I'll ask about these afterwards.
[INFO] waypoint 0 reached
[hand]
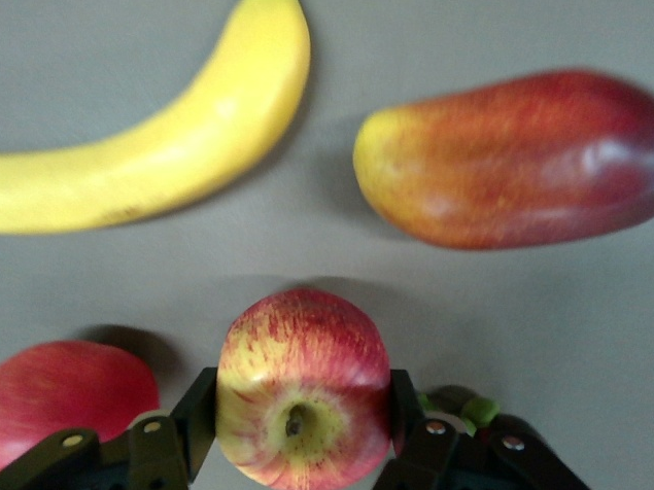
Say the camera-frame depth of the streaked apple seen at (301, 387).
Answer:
5.2 inches
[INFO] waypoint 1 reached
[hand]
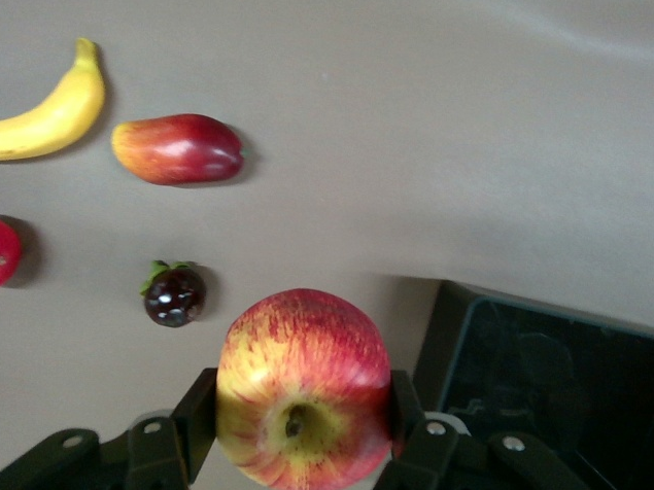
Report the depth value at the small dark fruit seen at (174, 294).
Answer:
15.0 inches
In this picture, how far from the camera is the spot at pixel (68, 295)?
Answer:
16.8 inches
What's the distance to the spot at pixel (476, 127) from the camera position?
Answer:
16.3 inches
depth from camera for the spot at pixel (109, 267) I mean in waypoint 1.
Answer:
16.7 inches
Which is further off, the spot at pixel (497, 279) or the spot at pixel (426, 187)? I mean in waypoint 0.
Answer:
the spot at pixel (497, 279)
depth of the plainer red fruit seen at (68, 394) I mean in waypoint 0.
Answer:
6.2 inches
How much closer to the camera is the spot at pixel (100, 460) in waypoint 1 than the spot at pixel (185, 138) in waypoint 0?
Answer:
2.0 inches
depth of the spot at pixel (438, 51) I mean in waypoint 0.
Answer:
7.0 inches
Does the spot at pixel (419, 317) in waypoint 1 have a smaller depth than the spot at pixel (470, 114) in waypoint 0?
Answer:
no
